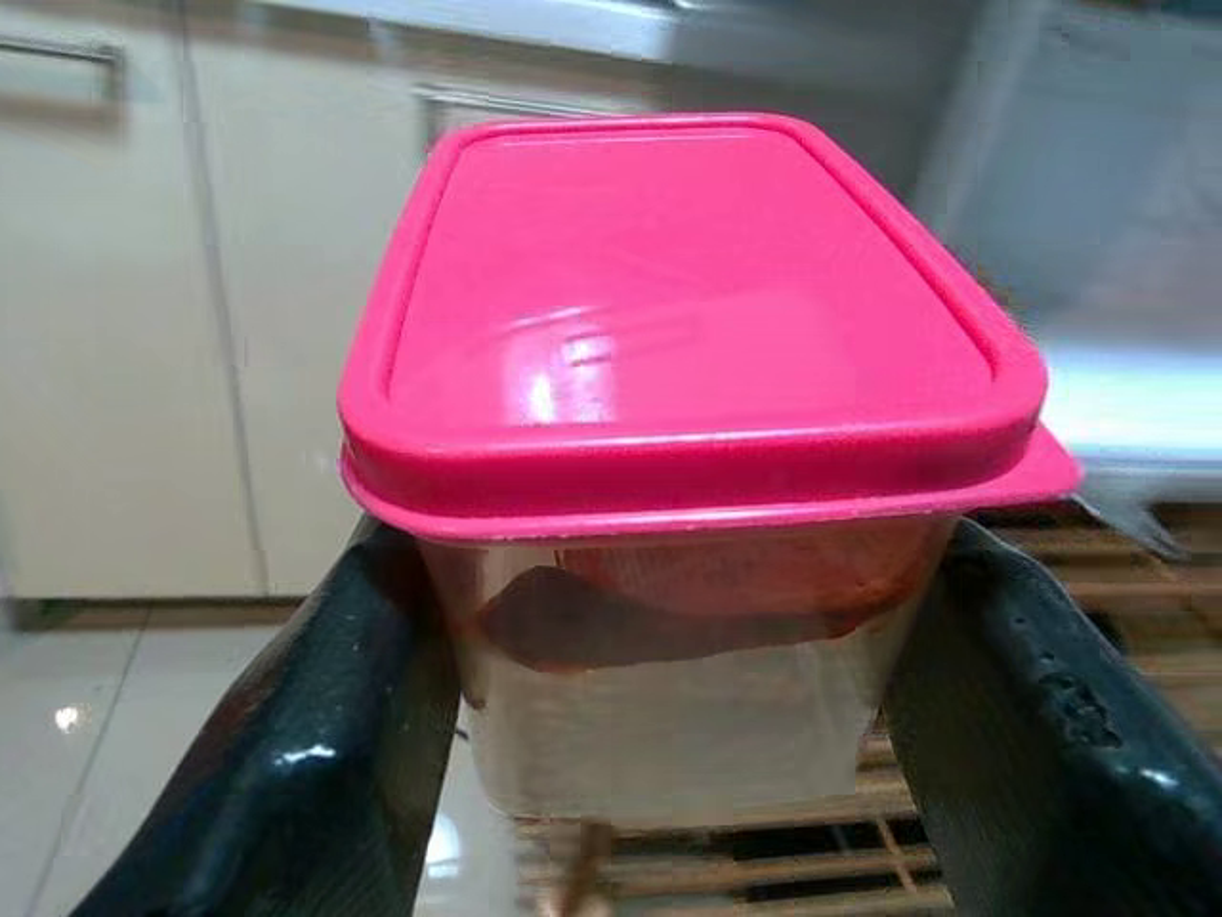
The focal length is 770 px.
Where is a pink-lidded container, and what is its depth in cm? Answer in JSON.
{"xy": [680, 402], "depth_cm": 6.4}
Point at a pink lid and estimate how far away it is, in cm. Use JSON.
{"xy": [680, 323], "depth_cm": 7.7}
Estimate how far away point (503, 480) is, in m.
0.060
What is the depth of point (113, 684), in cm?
88.6
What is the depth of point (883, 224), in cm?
9.3
